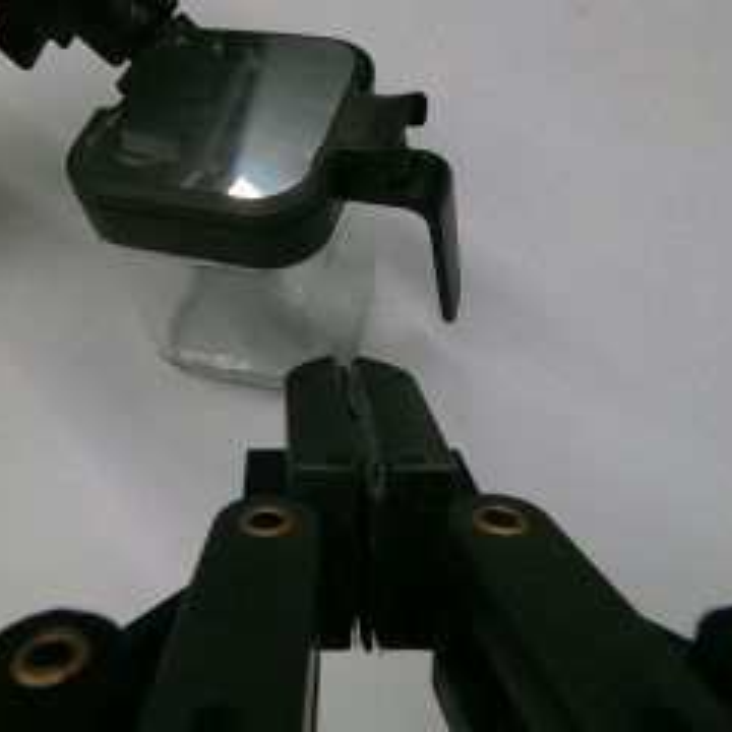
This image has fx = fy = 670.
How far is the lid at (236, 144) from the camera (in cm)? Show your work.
Physical size ≈ 10.0 cm
Edge pixels: (98, 113), (449, 192)
Apparent size = √((449 - 98)² + (192 - 113)²) = 360 px
Distance from the camera = focal length · physical size / apparent size = 670 · 10.0 / 360 = 18.6 cm
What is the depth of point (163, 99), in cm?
18.4
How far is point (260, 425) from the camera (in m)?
0.22
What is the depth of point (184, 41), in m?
0.20
